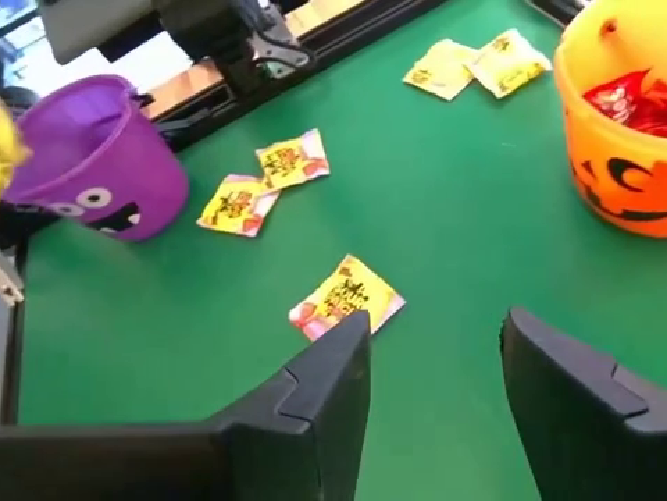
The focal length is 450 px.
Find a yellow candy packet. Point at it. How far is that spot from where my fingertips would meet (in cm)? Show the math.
Where the fingertips would meet: pixel (441, 327), depth ≈ 10.9 cm
Yellow candy packet: pixel (509, 63), depth ≈ 50.5 cm
Ahead = object depth - fingertip depth = 50.5 - 10.9 = 39.6 cm
Right of the fingertips ≈ 11.5 cm
Down from the fingertips ≈ -22.9 cm
Distance = sqrt(ahead^2 + right^2 + down^2) = sqrt(39.6^2 + 11.5^2 + (-22.9)^2) = 47.2 cm
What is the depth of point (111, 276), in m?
0.515
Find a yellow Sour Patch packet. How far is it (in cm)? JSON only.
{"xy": [441, 75], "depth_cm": 53.6}
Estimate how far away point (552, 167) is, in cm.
43.1
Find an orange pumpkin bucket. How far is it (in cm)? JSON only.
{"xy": [666, 187], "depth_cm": 29.0}
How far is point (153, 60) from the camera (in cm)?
77.0
